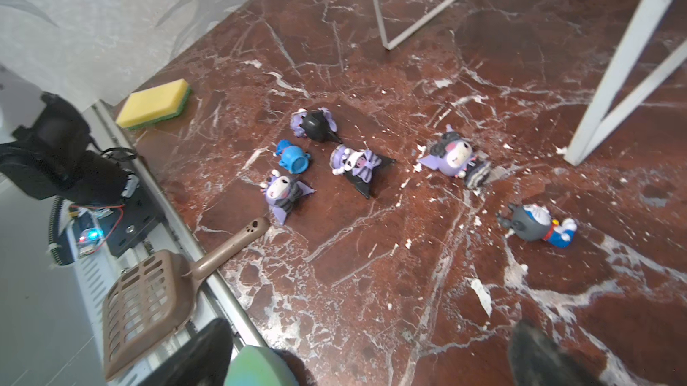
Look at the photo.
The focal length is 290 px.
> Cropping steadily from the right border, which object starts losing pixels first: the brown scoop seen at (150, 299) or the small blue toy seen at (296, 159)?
The small blue toy.
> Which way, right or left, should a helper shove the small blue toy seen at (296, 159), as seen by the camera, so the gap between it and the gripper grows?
Left.
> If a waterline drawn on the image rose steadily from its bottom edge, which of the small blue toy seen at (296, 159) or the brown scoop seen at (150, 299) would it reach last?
The small blue toy.
